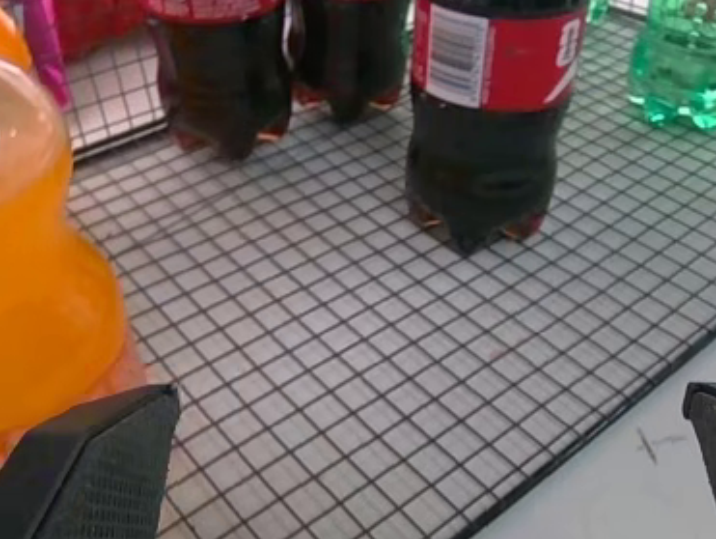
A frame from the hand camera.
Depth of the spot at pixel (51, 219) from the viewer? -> 15.6 cm.
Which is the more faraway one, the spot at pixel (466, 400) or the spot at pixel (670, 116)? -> The spot at pixel (670, 116).
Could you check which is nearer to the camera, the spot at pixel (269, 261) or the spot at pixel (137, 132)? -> The spot at pixel (269, 261).
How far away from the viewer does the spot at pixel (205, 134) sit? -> 34.8 cm.
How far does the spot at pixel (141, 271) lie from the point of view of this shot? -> 30.8 cm.
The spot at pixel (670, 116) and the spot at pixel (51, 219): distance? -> 32.8 cm.
